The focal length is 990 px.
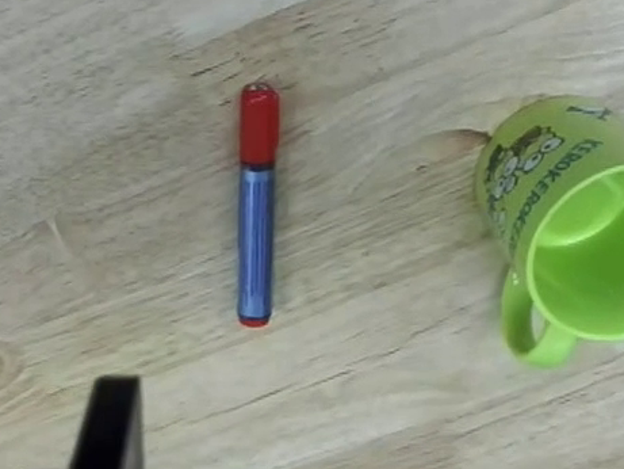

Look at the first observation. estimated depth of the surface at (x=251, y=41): 48.0 cm.
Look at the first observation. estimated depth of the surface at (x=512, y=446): 60.1 cm.
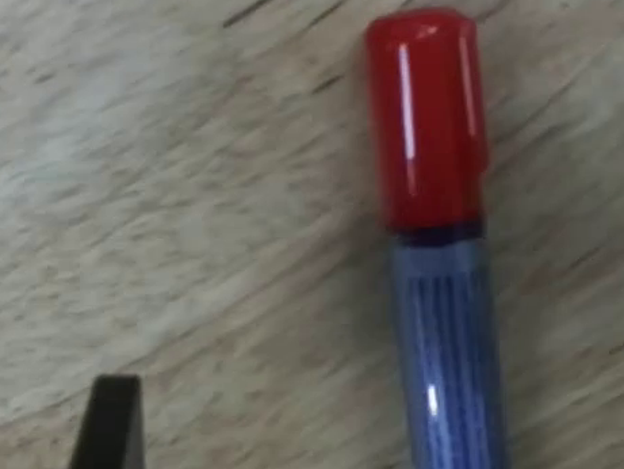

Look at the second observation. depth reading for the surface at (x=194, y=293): 19.3 cm.
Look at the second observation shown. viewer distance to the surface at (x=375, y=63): 17.3 cm.
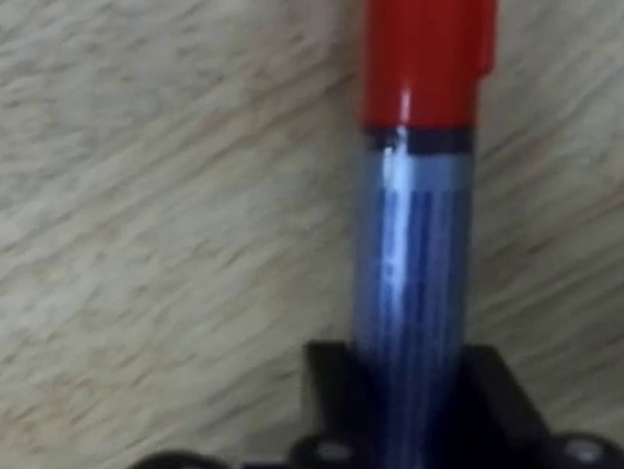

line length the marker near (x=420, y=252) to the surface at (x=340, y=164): 2.8 cm.
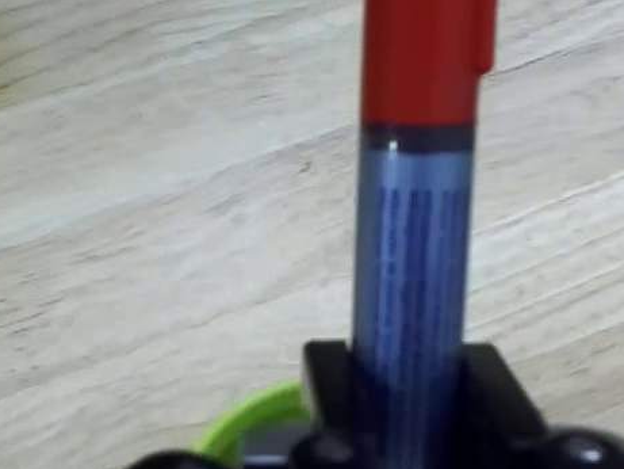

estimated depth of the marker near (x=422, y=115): 15.1 cm.
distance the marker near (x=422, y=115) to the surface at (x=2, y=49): 25.9 cm.
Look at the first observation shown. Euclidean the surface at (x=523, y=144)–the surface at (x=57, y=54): 22.5 cm.
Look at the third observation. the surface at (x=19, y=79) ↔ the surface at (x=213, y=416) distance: 7.1 cm.
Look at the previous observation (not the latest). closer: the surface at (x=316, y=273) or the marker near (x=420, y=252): The marker near (x=420, y=252).
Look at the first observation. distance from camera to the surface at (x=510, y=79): 50.2 cm.
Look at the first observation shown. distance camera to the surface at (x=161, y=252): 52.1 cm.
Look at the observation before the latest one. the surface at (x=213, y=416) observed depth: 18.6 cm.
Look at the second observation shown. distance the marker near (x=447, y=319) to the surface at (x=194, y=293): 5.0 cm.
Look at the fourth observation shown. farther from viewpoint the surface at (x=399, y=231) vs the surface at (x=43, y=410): The surface at (x=43, y=410).
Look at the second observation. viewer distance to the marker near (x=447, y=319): 17.8 cm.
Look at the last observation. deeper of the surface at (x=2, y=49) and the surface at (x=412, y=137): The surface at (x=2, y=49).
